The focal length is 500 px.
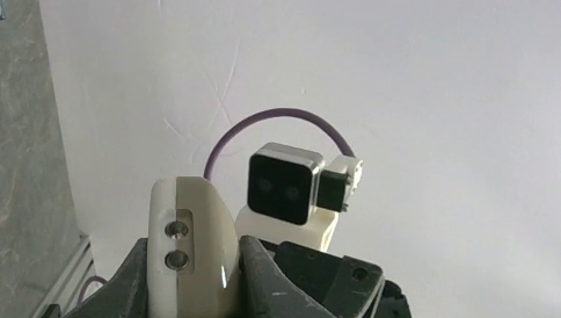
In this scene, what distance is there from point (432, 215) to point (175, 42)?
49.1cm

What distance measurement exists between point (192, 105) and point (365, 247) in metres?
0.365

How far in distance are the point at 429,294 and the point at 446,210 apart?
14.8 cm

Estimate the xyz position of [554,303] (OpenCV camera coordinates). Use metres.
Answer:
(0.460, 0.247, 0.911)

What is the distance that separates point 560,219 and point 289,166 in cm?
73.2

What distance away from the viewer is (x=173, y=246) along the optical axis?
0.106m

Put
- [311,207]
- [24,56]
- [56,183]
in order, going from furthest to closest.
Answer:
1. [56,183]
2. [24,56]
3. [311,207]

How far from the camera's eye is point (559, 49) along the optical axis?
817 millimetres

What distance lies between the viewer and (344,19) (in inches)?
30.08

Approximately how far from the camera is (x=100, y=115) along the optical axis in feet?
2.407

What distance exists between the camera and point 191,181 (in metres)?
0.119

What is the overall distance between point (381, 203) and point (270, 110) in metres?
0.235

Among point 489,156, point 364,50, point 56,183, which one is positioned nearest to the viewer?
point 56,183

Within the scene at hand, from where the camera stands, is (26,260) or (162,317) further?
(26,260)

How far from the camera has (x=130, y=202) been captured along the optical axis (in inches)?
30.30

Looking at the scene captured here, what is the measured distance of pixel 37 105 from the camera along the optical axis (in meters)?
0.605

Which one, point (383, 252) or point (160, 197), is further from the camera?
point (383, 252)

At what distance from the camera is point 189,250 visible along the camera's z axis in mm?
106

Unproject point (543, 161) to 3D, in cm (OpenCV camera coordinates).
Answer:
(40.7, 0.6, 85.2)

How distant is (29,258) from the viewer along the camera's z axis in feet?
1.728

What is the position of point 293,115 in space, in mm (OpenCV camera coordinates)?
(17, -66, 781)

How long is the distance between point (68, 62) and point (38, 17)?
3.13 inches

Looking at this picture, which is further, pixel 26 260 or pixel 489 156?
pixel 489 156
